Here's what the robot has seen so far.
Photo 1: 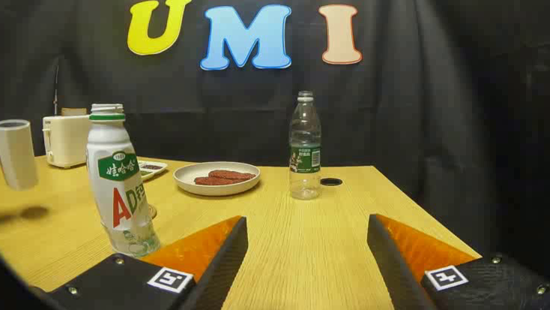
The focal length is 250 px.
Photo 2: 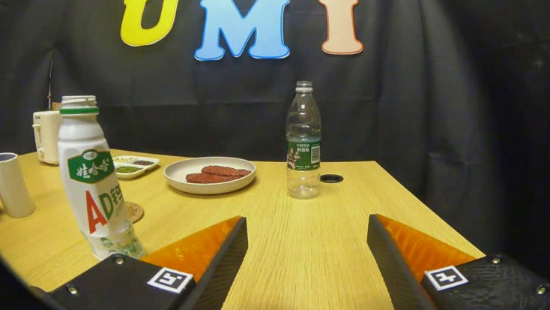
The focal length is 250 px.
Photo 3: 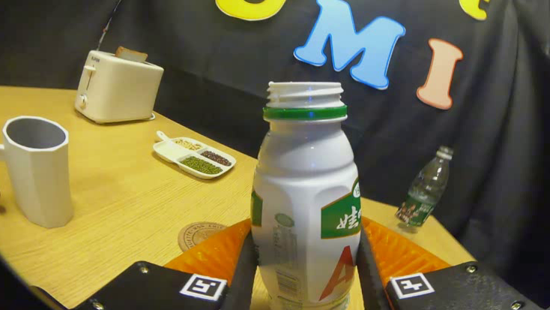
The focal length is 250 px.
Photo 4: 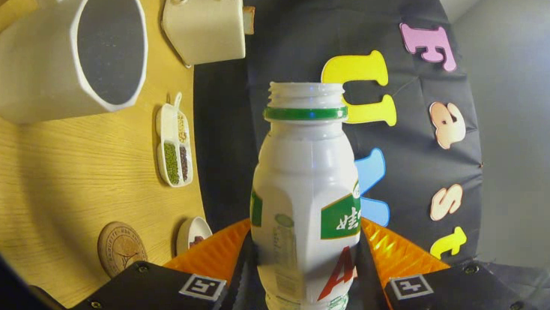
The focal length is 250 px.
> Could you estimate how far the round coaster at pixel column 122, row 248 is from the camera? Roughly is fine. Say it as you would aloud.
Two hundred forty-two millimetres.
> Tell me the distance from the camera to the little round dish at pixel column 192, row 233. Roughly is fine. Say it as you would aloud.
Four hundred ninety-six millimetres.
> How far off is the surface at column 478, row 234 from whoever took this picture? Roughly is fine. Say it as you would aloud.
Nine hundred eighty-three millimetres.
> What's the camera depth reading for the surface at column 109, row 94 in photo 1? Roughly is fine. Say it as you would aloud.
Nine hundred fifty millimetres.
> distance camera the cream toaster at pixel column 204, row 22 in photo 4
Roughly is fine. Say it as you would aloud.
Four hundred eighty-six millimetres.
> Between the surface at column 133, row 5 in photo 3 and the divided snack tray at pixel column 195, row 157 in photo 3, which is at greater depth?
The surface at column 133, row 5 in photo 3.
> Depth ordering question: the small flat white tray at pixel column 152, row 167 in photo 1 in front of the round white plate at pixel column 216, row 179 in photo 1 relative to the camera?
No.
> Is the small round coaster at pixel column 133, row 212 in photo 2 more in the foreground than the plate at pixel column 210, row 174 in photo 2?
Yes.
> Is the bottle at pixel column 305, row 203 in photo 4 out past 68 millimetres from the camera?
Yes.
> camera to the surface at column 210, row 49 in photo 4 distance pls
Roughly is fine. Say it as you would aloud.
Six hundred six millimetres.
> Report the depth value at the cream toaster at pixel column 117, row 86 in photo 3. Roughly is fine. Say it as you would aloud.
Five hundred forty-nine millimetres.
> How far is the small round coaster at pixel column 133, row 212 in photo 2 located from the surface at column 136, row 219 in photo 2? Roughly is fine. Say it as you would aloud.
Twenty-seven millimetres.
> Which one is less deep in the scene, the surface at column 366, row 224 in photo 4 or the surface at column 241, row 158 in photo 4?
The surface at column 366, row 224 in photo 4.
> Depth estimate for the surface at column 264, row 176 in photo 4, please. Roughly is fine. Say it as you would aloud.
One hundred four millimetres.
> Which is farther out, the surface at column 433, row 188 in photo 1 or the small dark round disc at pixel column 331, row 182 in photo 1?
The surface at column 433, row 188 in photo 1.
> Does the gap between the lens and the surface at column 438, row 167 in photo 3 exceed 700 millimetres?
No.
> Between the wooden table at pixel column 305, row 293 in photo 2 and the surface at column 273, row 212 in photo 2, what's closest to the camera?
The wooden table at pixel column 305, row 293 in photo 2.
